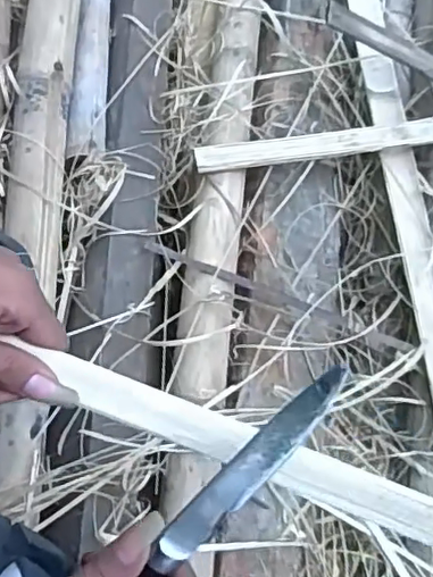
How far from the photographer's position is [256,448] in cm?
27.7

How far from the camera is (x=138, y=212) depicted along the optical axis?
61.1cm

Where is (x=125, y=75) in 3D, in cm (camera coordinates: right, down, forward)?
(-9.5, -22.1, 64.1)

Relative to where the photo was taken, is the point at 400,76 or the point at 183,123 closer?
the point at 183,123

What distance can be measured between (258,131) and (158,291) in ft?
0.675

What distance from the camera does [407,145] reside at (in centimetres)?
70.2

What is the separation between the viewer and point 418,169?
0.716m

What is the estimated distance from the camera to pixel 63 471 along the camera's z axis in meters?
0.510

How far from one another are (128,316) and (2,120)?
230 millimetres

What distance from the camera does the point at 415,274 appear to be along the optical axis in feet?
2.133

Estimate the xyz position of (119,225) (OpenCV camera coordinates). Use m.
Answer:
(-0.093, -0.061, 0.596)

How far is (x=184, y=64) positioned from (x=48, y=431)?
0.411 meters

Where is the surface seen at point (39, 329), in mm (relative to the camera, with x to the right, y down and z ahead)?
(-84, 19, 296)

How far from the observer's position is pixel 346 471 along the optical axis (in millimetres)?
321

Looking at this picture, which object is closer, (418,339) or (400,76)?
(418,339)

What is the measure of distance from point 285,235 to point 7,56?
33.7cm

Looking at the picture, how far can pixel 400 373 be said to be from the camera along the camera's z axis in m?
0.624

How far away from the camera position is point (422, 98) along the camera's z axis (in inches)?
30.29

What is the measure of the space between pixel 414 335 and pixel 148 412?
403mm

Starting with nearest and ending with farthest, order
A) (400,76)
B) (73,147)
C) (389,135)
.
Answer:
(73,147) → (389,135) → (400,76)

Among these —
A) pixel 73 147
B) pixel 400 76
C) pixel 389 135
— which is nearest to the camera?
pixel 73 147

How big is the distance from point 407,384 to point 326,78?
0.347 meters
